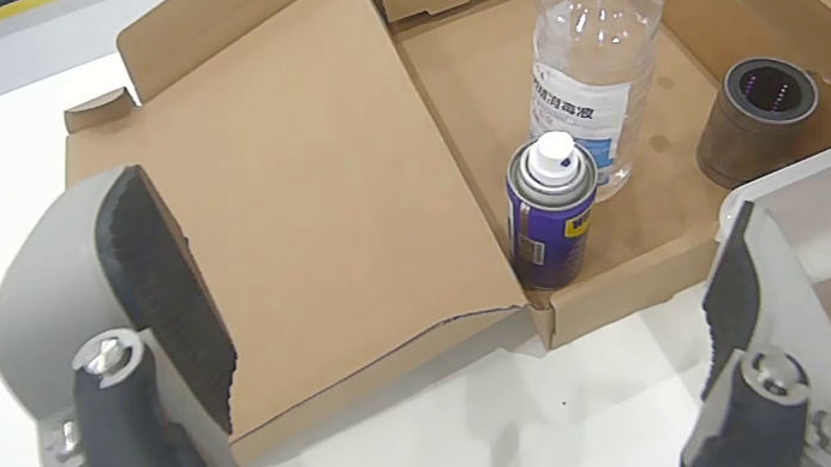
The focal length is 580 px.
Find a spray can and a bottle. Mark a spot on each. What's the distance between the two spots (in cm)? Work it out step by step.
Spray can: at (551, 178), depth ≈ 26.4 cm
Bottle: at (599, 16), depth ≈ 26.2 cm
Gap across the image ≈ 7.7 cm
Depth gap = 26.4 − 26.2 = 0.2 cm
Straight-line distance = √(gap across the image² + depth gap²) = √(7.7² + 0.2²) = 7.7 cm
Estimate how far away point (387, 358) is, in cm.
23.8
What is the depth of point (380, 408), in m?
0.317
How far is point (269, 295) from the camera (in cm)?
32.5
